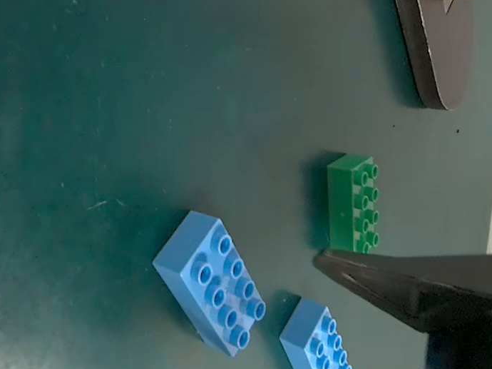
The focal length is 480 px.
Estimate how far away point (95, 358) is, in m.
0.195
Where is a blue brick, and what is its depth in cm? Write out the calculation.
Location: (200, 265)
Edge pixels: (177, 228), (249, 337)
Size in the image = √((249 - 177)² + (337 - 228)²) = 131 px
True size ≈ 6.2 cm
Depth = focal length · true size / size in the image = 480 · 6.2 / 131 = 22.7 cm
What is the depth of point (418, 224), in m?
0.462
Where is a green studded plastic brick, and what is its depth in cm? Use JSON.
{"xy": [352, 175], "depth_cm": 31.1}
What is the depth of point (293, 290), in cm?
30.4
